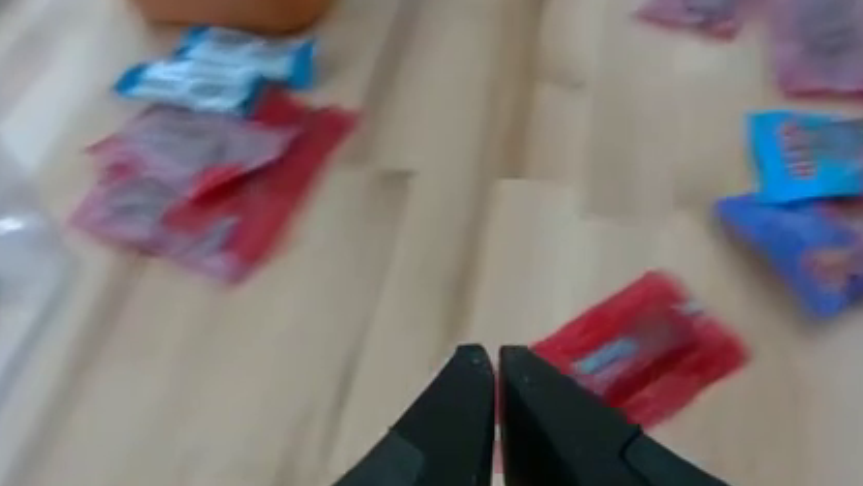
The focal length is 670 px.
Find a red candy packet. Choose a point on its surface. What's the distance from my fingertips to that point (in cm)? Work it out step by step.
Where the fingertips would meet: at (496, 373), depth ≈ 11.0 cm
Red candy packet: at (642, 350), depth ≈ 27.3 cm
Ahead = object depth − fingertip depth = 27.3 − 11.0 = 16.3 cm
Right of the fingertips ≈ 7.5 cm
Down from the fingertips ≈ 1.9 cm
Total distance = √(ahead² + right² + down²) = √(16.3² + 7.5² + 1.9²) = 18.0 cm
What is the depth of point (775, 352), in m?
0.272
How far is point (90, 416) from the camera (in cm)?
28.7
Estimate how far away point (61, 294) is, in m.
0.327
